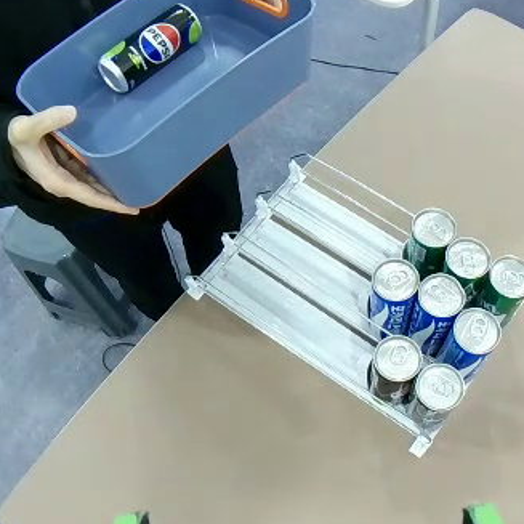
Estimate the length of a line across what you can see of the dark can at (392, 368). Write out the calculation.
Actual span ≈ 4.9 cm
Endpoints: (371, 361), (415, 376)
Span in the image = √((415 - 371)² + (376 - 361)²) = 46 px
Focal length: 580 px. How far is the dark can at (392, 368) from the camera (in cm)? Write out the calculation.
Depth = focal length × actual span / span in the image = 580 × 4.9 / 46 = 61.8 cm
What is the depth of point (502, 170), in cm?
81.8
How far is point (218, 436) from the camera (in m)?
0.710
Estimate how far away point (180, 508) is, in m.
0.682
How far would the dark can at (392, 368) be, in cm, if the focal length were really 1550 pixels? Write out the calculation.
Depth = focal length × actual span / span in the image = 1550 × 4.9 / 46 = 165.1 cm
